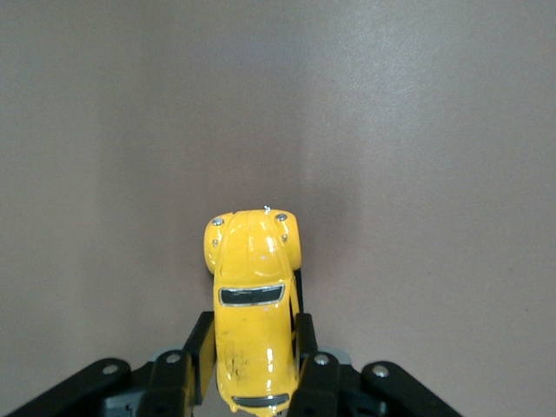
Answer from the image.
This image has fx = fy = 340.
Q: i need the depth for the spot at (414, 403)
A: 3.7 in
Q: Which one's further back, the spot at (133, 225) or the car @ (252, 304)?
A: the spot at (133, 225)
Q: From the camera, how far is the spot at (296, 222)?
A: 6.9 in
Q: Which of the two, the spot at (208, 367) or the spot at (48, 215), is further from the camera?
A: the spot at (48, 215)
Q: Relative to the camera, is the spot at (261, 313) nearer than the spot at (102, 199)? Yes or no?
A: yes
Q: The spot at (48, 215) is how far from the car @ (252, 304)?
A: 5.1 in
